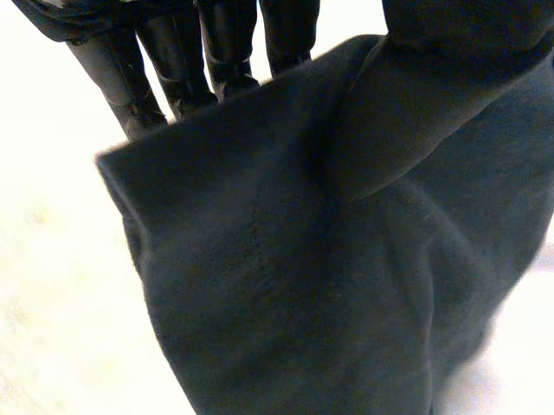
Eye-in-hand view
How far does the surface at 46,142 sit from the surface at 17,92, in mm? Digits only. 99
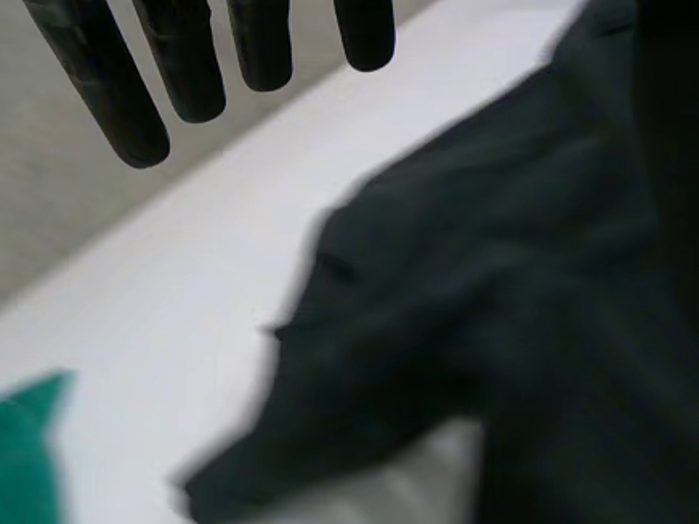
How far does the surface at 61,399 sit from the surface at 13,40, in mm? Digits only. 380
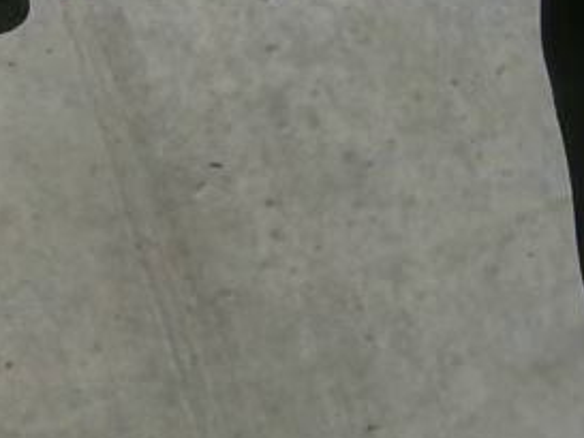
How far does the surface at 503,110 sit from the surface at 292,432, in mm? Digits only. 387
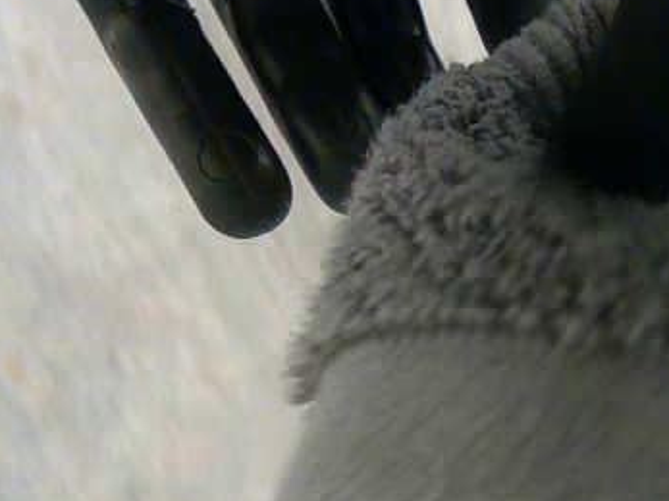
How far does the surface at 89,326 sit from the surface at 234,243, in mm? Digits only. 127
